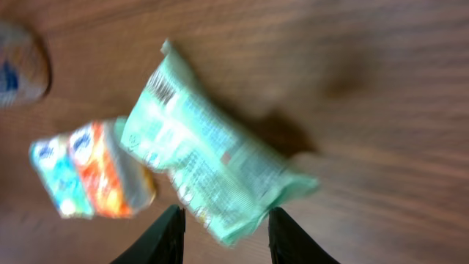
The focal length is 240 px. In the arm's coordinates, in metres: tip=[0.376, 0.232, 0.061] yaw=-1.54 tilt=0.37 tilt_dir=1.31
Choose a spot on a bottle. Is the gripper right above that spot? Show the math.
Bottle: at (25, 69)
Spot straight below the gripper: (258, 172)
Gap right in the picture ≈ -0.197 m
Gap up in the picture ≈ 0.049 m
Picture right, in the arm's axes = (cos(yaw), sin(yaw)) = (cos(-1.54), sin(-1.54)) = (0.031, -1.000)
Picture up, in the arm's axes = (-sin(yaw), cos(yaw)) = (1.000, 0.031)
Move = gap right × picture right + gap up × picture up = -0.197 × (0.031, -1.000) + 0.049 × (1.000, 0.031) = (0.043, 0.199) m
Goal = tip + move = (0.376, 0.232) + (0.043, 0.199) = (0.419, 0.431) m
Length of the move = √(0.043² + 0.199²) = 0.204 m
Lined up (within 0.02 m)? 0.204 ≥ 0.02, so no
